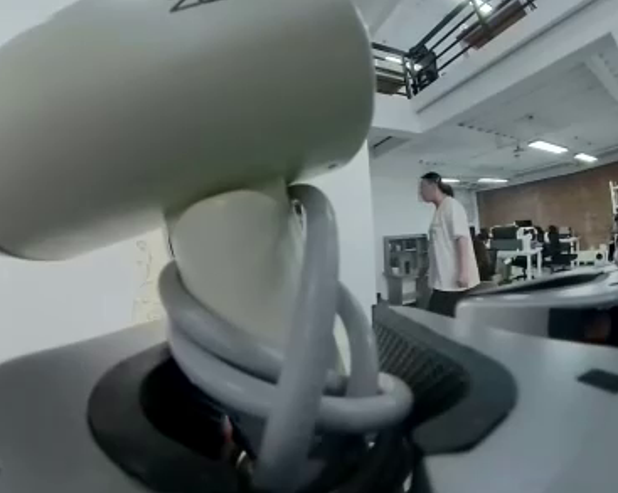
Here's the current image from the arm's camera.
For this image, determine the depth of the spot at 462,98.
The depth is 219.9 centimeters.

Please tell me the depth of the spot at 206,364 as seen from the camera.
It's roughly 7.2 centimeters from the lens.

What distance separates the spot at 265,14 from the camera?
It's about 5.1 centimeters away.

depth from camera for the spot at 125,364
Looks like 6.5 centimeters.

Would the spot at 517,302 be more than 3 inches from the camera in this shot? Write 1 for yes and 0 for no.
1

